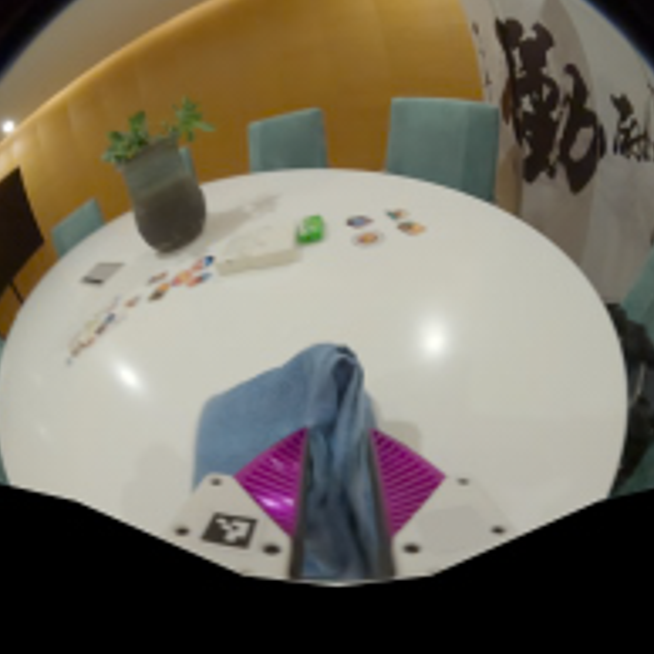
### From this vantage point, how far off is the point at (419, 318)? Answer in inches. Leave out the unit.
13.7

### please estimate depth for the point at (524, 116)
Answer in inches. Leave out the unit.
26.9

### Determine whether the point at (382, 170) or the point at (547, 163) is closer to the camera.
point at (547, 163)

### Taking 20 in as the threshold, is the point at (530, 190) beyond it from the camera?
yep

